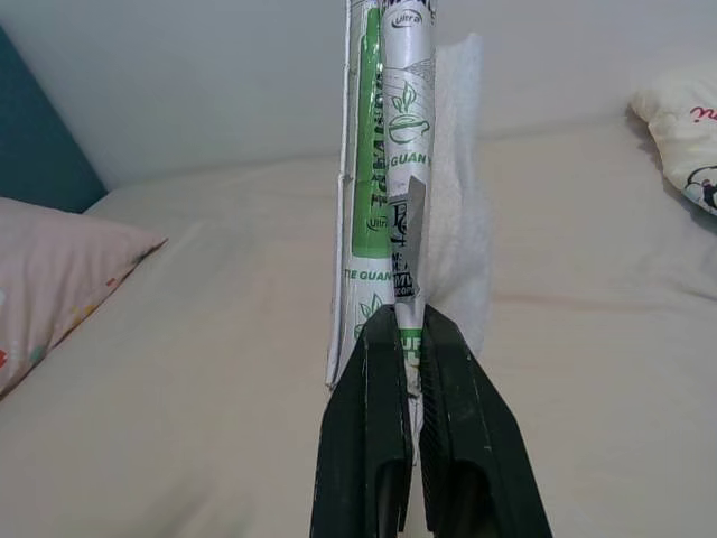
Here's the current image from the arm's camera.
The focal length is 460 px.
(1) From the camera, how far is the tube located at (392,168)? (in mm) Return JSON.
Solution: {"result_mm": 110}
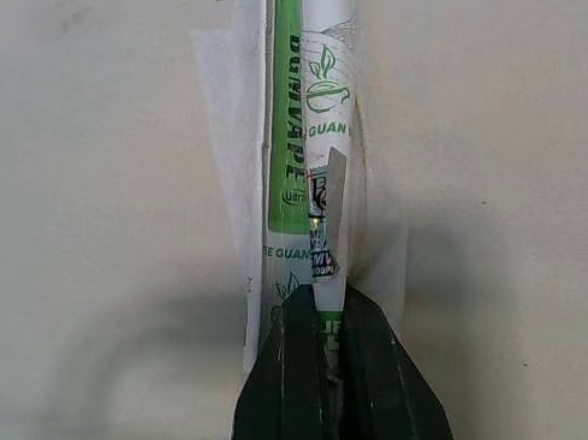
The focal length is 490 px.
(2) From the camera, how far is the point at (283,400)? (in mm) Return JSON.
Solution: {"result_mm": 69}
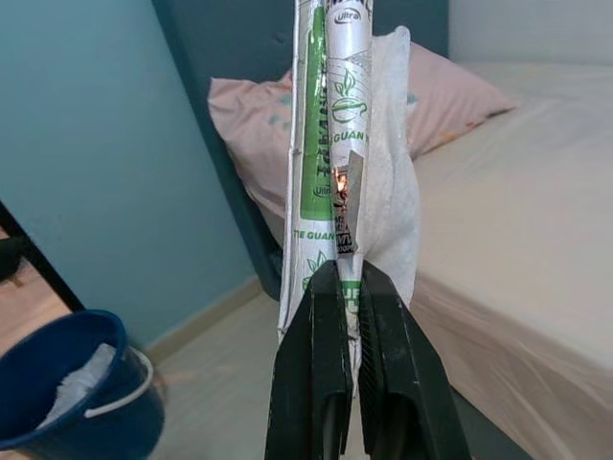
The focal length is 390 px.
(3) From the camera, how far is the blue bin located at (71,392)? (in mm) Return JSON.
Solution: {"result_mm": 904}
